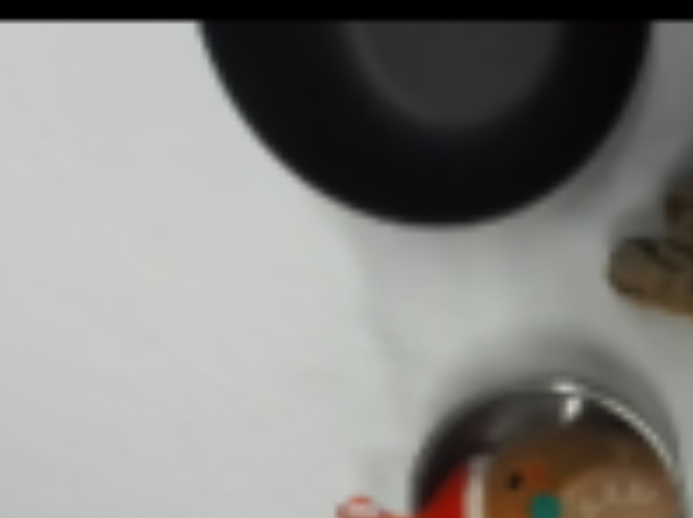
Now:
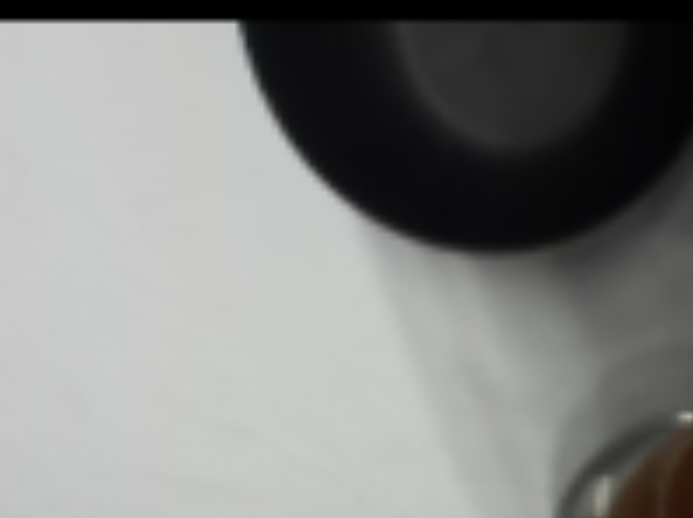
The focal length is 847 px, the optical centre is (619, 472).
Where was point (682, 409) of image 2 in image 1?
[560, 379]
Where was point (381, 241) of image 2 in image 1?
[309, 198]
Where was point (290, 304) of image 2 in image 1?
[212, 232]
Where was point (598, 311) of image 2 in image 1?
[501, 287]
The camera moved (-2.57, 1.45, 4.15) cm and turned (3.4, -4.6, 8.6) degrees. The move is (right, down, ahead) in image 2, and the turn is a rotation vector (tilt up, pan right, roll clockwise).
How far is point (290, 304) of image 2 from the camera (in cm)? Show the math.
Same point in image 1: (212, 232)
Lens distortion: small
Corrected for the turn = (212, 232) rotated by (-3.4, 4.6, -8.6) degrees = (271, 348)
Parallax in y = 348 - 304 = 44 px
Pixels from centre = 348 - 472 = -124 px
Depth = (focal length · move down - pixels from centre · move ahead) / parallax = (847 · 1.45 - (-124) · 4.15) / 44 = (1228.15 - (-514.6)) / 44 = 1742.75 / 44 = 39.6 cm
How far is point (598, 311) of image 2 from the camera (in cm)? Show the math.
Same point in image 1: (501, 287)
Lens distortion: small
Corrected for the turn = (501, 287) rotated by (-3.4, 4.6, -8.6) degrees = (548, 355)
Parallax in x = 548 - 598 = -50 px
Pixels from centre = 548 - 619 = -71 px
Depth = (focal length · move right - pixels from centre · move ahead) / parallax = (847 · (-2.57) - (-71) · 4.15) / (-50) = (-2176.79 - (-294.65)) / (-50) = -1882.14 / (-50) = 37.6 cm
